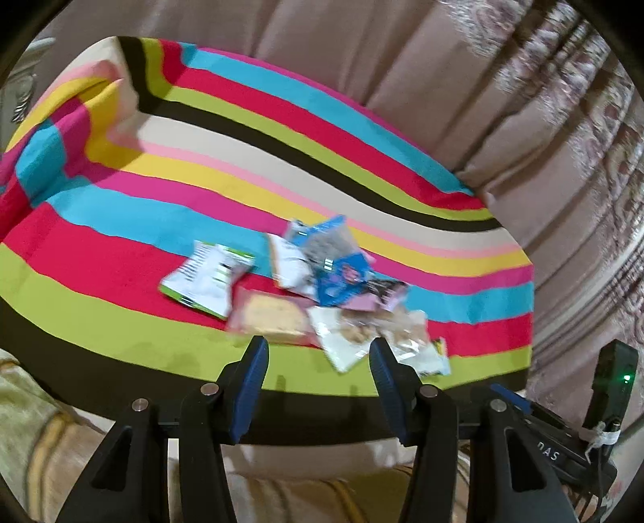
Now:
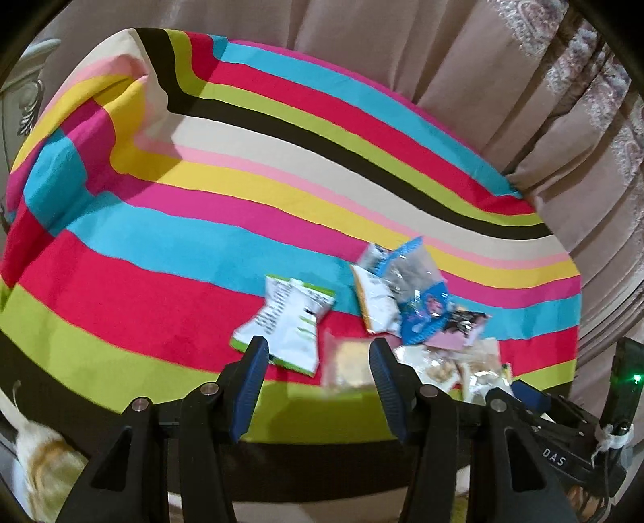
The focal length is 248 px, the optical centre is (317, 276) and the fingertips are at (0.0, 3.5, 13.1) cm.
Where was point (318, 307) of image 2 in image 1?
[233, 264]
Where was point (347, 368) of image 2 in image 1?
[258, 317]
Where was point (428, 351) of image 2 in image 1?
[344, 314]
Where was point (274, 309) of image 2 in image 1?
[196, 262]
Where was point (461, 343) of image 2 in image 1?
[376, 305]
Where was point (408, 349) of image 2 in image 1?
[321, 310]
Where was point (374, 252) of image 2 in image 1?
[295, 226]
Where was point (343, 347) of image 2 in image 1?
[255, 299]
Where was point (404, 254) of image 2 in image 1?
[325, 230]
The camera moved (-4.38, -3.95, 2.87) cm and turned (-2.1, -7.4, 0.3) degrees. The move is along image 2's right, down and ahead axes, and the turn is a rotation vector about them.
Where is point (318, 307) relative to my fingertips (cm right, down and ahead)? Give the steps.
Match in image 1: (233, 264)
Lens distortion: small
Corrected for the turn = (233, 264) rotated by (2.1, 7.4, -0.3) degrees = (267, 256)
Shift in x = 267 - 318 = -51 px
Pixels from centre = 267 - 317 = -50 px
Depth = (focal length * move right - pixels from centre * move ahead) / shift = (248 * (-4.38) - (-50) * 2.87) / (-51) = (-1086.24 - (-143.5)) / (-51) = -942.74 / (-51) = 18.5 cm
Right of the camera = (x - centre x) * depth / focal length = (318 - 317) * 18.5 / 248 = 0.1 cm
Down from the camera = (y - centre y) * depth / focal length = (307 - 276) * 18.5 / 248 = 2.3 cm
Offset = (right, down, depth) - fingertips = (0.1, 2.3, 18.5) - (0.0, 3.5, 13.1) = (0.1, -1.2, 5.4) cm
If I closed now, would that point be between the fingertips? no
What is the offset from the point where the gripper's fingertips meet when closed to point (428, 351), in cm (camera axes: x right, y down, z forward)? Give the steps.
Match in image 1: (344, 314)
Lens distortion: too large to triangulate
Depth by eye ≈ 19.7 cm
Right of the camera ≈ 9.9 cm
Down from the camera ≈ 6.6 cm
Offset = (right, down, depth) - fingertips = (9.9, 6.6, 19.7) - (0.0, 3.5, 13.1) = (9.9, 3.1, 6.6) cm
If I closed now, would that point be between the fingertips? no
